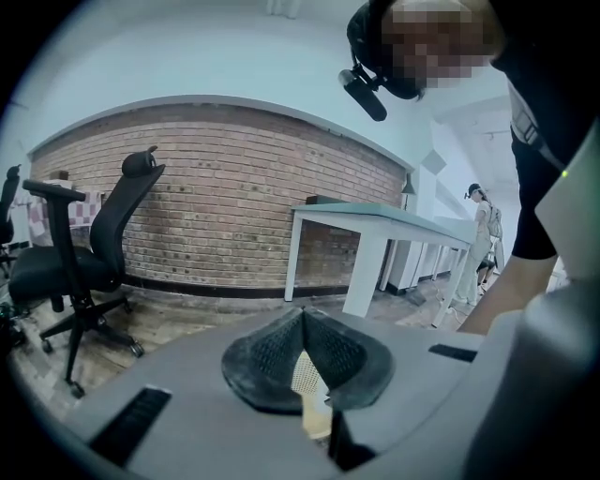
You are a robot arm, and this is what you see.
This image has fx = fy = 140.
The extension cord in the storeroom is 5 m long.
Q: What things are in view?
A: Office chair, table, brick wall, two people, gripper jaws, wooden floor.
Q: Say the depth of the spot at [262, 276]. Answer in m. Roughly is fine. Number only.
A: 1.06
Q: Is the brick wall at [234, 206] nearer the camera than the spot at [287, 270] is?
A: yes
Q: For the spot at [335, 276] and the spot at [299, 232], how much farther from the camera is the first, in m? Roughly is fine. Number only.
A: 0.23
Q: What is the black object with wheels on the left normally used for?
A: It is normally used for sitting on, such as at a desk.
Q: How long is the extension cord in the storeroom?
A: The extension cord is 5 m long.
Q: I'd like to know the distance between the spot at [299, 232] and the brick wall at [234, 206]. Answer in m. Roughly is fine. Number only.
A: 0.49
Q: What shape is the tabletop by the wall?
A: The tabletop is rectangular.
